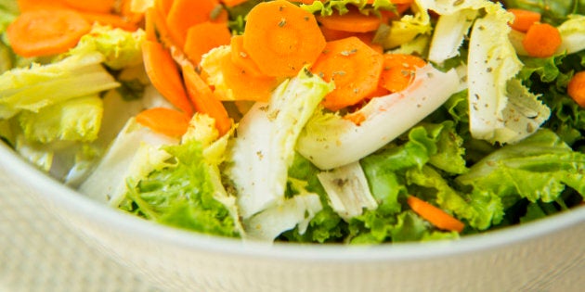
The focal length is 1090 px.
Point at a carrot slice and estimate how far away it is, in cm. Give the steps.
Location: (46, 31)
Opposite edges: (8, 38), (89, 25)
Size in the image = √((89 - 8)² + (38 - 25)²) = 82 px
Physical size ≈ 3.3 cm
Depth = focal length · physical size / size in the image = 1090 · 3.3 / 82 = 43.9 cm
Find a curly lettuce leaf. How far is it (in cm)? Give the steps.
Location: (499, 84)
Opposite edges: (487, 11), (510, 142)
Size in the image = √((510 - 487)² + (142 - 11)²) = 133 px
Physical size ≈ 4.7 cm
Depth = focal length · physical size / size in the image = 1090 · 4.7 / 133 = 38.5 cm
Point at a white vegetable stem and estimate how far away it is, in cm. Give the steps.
Location: (377, 120)
Opposite edges: (306, 158), (459, 78)
Size in the image = √((459 - 306)² + (158 - 78)²) = 173 px
Physical size ≈ 6.0 cm
Depth = focal length · physical size / size in the image = 1090 · 6.0 / 173 = 37.8 cm
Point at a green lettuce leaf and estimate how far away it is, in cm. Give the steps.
Location: (181, 195)
Opposite edges: (128, 182), (236, 224)
Size in the image = √((236 - 128)² + (224 - 182)²) = 116 px
Physical size ≈ 4.0 cm
Depth = focal length · physical size / size in the image = 1090 · 4.0 / 116 = 37.6 cm
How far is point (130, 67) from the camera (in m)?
0.44
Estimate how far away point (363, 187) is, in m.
0.38
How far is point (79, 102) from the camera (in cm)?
42.1
